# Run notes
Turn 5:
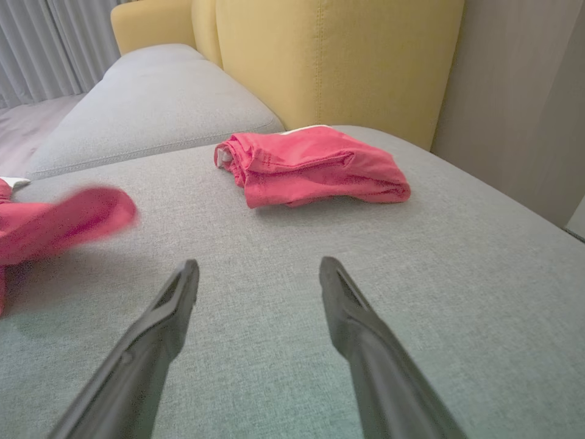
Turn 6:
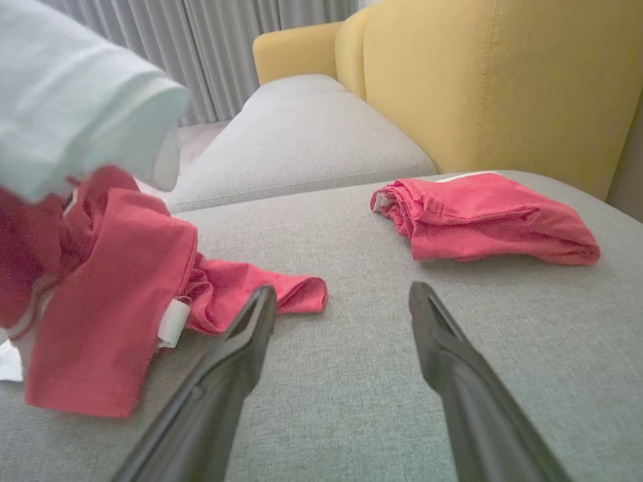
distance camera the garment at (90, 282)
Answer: 0.212 m
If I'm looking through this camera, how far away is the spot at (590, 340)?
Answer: 0.194 m
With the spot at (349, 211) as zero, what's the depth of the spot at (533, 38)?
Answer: 0.098 m
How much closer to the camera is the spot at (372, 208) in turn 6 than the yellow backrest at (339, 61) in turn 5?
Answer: 0.193 m
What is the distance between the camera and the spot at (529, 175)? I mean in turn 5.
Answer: 0.617 m
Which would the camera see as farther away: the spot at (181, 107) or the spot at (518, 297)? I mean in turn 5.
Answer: the spot at (181, 107)
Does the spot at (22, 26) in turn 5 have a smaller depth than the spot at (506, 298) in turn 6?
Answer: no
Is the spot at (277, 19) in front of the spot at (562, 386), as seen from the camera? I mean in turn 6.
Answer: no
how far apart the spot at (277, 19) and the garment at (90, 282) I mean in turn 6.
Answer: 3.760 m
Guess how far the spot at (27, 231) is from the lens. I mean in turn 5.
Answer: 0.171 m
